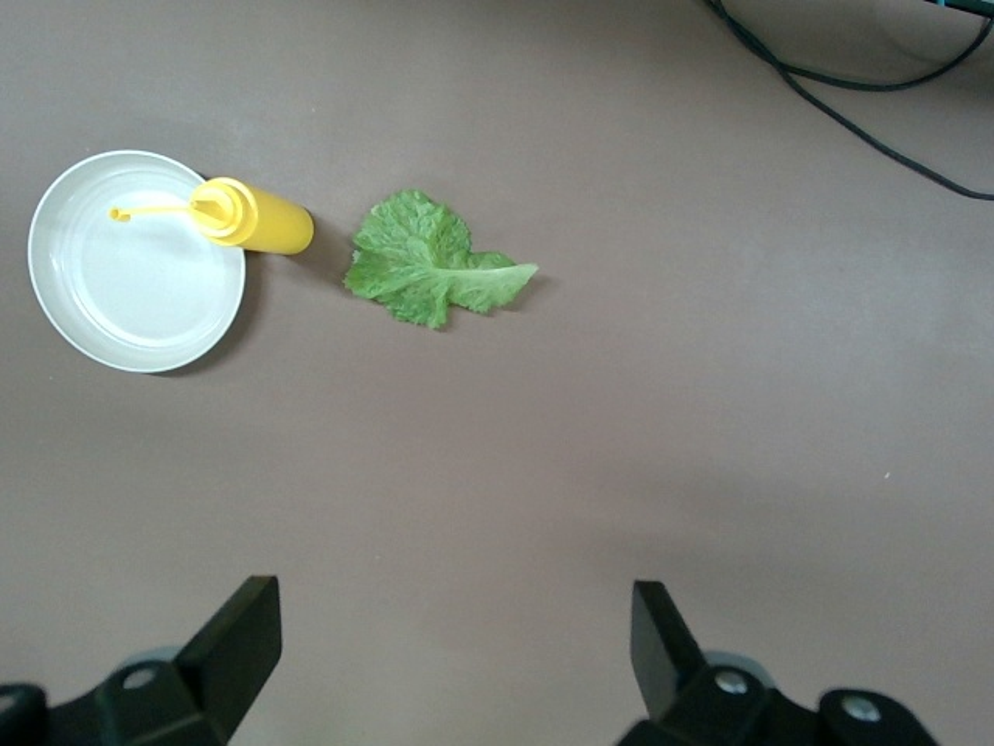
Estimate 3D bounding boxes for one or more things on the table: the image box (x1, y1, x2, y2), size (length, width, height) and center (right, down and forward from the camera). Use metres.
1. green lettuce leaf: [345, 190, 537, 329]; [0.152, 0.108, 0.034]; [-0.059, -0.092, 0.550] m

